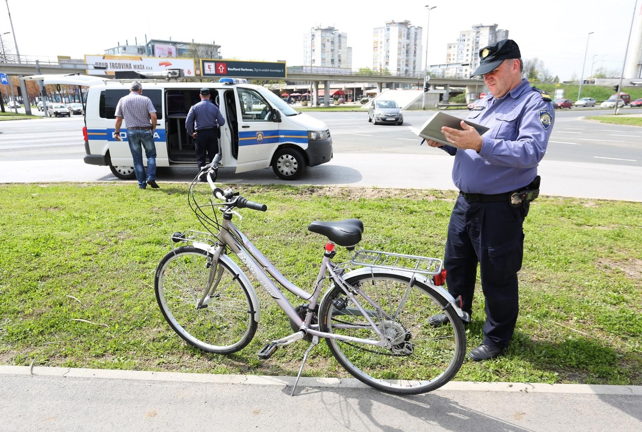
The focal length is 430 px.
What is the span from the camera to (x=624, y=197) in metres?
7.57

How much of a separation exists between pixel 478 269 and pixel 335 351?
238cm

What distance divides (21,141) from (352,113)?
99.4 feet

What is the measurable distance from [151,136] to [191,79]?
4821 centimetres

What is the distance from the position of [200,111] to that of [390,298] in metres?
6.77

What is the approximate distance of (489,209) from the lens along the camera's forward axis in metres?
2.82

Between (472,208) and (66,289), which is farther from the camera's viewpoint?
(66,289)

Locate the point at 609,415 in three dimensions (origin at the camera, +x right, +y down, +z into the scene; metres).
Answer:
(1.68, 1.16, 2.51)

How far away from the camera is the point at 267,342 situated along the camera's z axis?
329cm

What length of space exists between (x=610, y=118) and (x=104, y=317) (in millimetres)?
38128

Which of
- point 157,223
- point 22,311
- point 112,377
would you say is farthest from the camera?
point 157,223

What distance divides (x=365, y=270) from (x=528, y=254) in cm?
300

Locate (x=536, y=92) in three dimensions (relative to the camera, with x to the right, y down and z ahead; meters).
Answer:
(1.35, -0.78, 2.71)

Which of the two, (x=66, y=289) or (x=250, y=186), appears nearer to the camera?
(x=66, y=289)

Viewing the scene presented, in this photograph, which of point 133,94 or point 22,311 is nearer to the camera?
point 22,311

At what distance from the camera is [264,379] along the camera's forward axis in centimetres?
288

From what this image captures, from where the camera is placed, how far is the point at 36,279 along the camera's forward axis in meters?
4.22

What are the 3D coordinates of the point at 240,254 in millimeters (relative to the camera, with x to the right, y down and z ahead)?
(-545, 261, 2906)

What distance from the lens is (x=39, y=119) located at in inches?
1465

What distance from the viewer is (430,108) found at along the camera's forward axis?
5412cm

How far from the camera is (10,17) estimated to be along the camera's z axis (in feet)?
161

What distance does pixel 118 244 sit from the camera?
513cm

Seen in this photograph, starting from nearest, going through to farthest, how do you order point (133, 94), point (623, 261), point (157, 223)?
point (623, 261) < point (157, 223) < point (133, 94)
